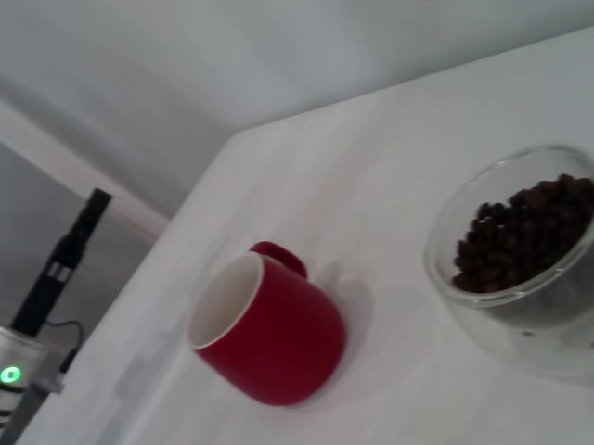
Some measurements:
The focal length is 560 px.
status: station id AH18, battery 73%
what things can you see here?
red mug, clear bowl of dark beans, white table, part of a robot arm
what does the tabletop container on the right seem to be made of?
it looks like clear glass.
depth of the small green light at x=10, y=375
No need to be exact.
The distance from the camera to the small green light at x=10, y=375 comes out to 46 cm.
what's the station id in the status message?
the station id is AH18.
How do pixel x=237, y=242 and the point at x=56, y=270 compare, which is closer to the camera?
Of the point at x=56, y=270 and pixel x=237, y=242, the one nearer the lens is the point at x=56, y=270.
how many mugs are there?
there's one mug.
